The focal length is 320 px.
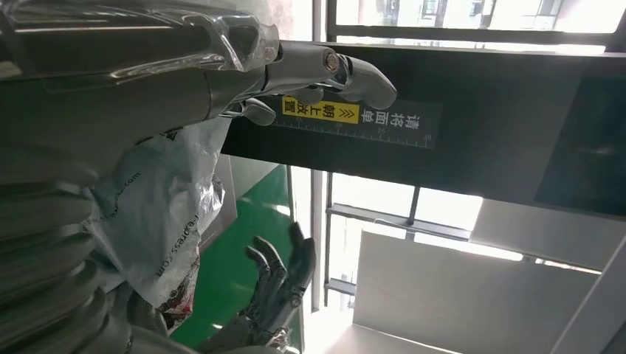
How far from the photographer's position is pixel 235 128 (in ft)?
1.30

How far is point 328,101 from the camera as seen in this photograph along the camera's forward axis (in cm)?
33.3
